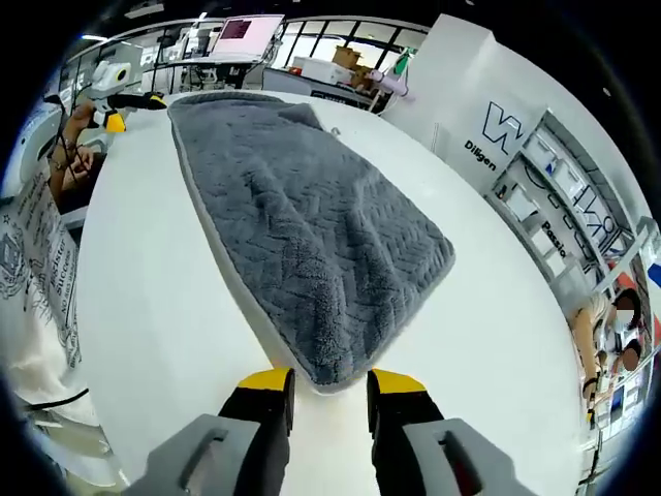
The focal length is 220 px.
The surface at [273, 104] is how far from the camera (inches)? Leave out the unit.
17.1
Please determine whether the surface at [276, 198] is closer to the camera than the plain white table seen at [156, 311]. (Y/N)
N
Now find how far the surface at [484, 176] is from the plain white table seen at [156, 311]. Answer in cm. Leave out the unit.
312.0
